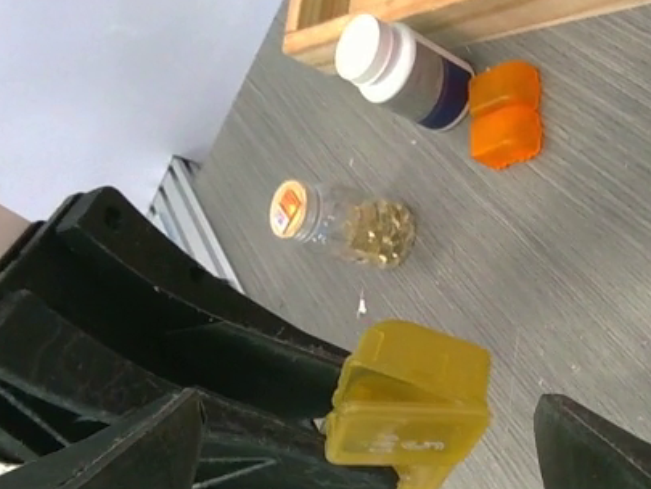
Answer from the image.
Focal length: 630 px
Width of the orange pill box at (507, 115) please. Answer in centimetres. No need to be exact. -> ~4 cm
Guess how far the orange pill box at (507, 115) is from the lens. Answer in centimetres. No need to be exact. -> ~38 cm
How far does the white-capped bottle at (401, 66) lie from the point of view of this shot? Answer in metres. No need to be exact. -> ~0.38 m
